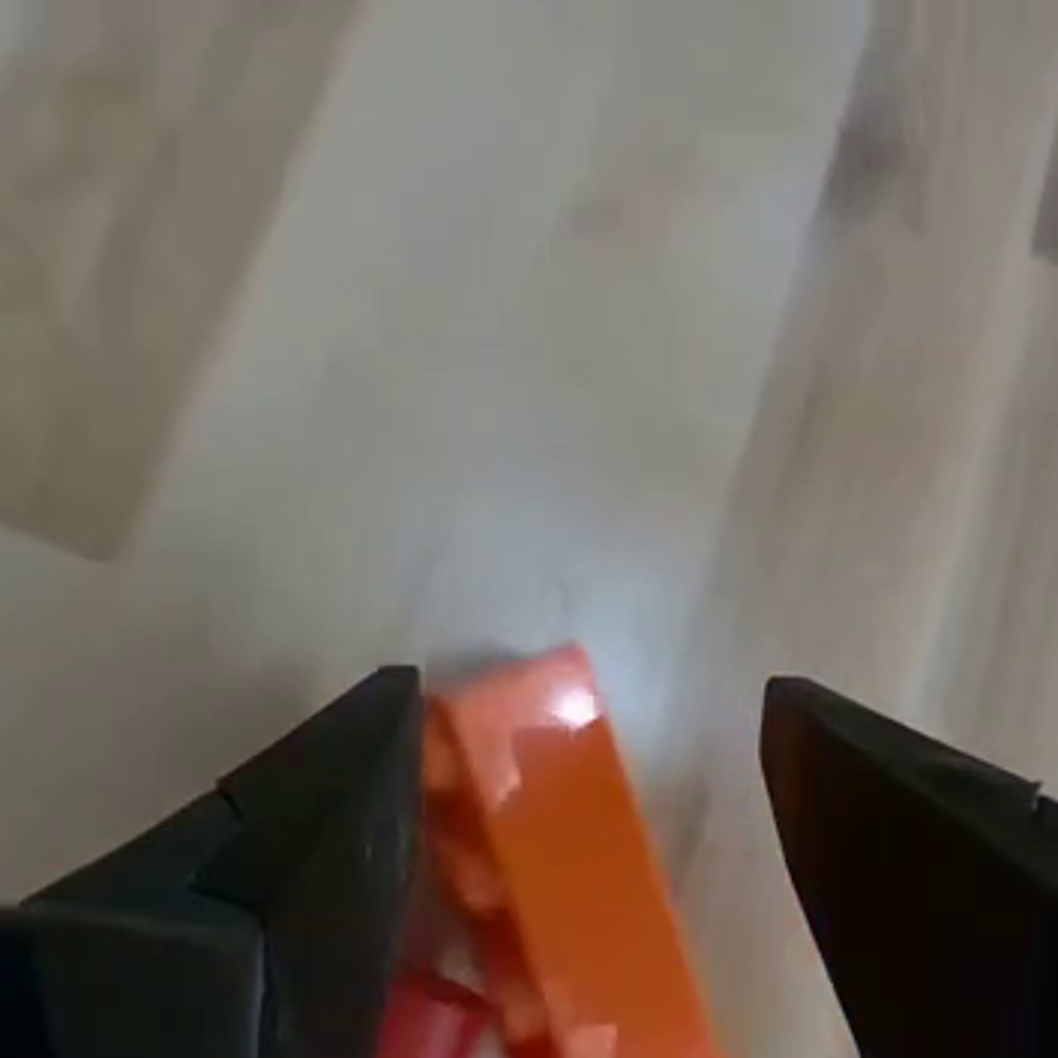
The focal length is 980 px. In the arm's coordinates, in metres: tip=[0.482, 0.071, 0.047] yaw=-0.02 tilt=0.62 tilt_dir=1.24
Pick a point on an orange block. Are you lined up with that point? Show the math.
Orange block: at (555, 873)
Spot straight below the gripper: (570, 715)
Offset right in the picture ≈ -0.002 m
Offset up in the picture ≈ -0.019 m
Picture right, in the arm's axes = (cos(yaw), sin(yaw)) = (cos(-0.02), sin(-0.02)) = (1.000, -0.020)
Picture up, in the arm's axes = (-sin(yaw), cos(yaw)) = (0.020, 1.000)
Move = offset right × picture right + offset up × picture up = -0.002 × (1.000, -0.020) + (-0.019) × (0.020, 1.000) = (-0.002, -0.019) m
Target = tip + move = (0.482, 0.071) + (-0.002, -0.019) = (0.480, 0.052) m
Distance to move = √((-0.002)² + (-0.019)²) = 0.019 m
Lined up (within 0.02 m)? 0.019 < 0.02, so yes
